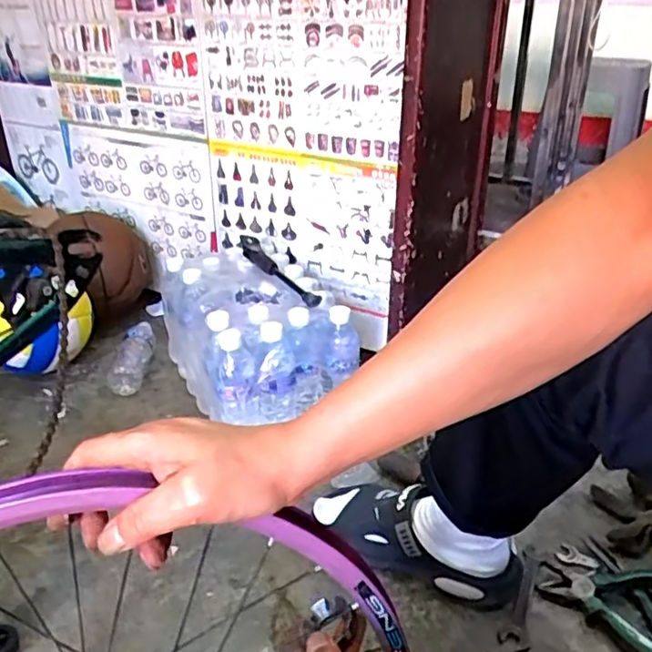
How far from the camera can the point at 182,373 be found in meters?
1.176

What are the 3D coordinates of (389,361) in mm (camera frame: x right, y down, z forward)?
(38, 21, 365)

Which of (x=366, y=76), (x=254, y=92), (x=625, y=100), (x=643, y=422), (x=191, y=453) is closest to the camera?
(x=191, y=453)

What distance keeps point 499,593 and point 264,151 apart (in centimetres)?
83.3

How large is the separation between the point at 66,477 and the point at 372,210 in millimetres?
814

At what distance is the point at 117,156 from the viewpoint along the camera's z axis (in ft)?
4.221

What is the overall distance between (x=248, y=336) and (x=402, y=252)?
11.84 inches

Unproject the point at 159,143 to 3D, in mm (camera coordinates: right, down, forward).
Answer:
(-335, -368, 1233)

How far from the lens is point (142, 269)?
52.03 inches

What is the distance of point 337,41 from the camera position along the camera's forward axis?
97.4cm

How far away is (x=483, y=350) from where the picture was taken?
0.345 meters

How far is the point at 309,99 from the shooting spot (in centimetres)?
104.1

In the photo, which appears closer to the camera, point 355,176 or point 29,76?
point 355,176

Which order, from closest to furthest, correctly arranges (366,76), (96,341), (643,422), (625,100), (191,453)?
(191,453) < (643,422) < (366,76) < (96,341) < (625,100)

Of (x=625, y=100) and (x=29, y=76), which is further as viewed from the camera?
(x=625, y=100)

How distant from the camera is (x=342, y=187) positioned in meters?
1.096

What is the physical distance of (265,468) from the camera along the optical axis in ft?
1.148

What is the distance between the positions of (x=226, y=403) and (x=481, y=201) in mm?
783

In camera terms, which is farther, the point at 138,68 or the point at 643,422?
the point at 138,68

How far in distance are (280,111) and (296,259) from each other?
280mm

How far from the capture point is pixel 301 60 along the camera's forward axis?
101.9cm

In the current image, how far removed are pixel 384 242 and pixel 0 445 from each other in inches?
28.59

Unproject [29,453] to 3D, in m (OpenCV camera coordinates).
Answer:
(-0.472, 0.202, 0.975)
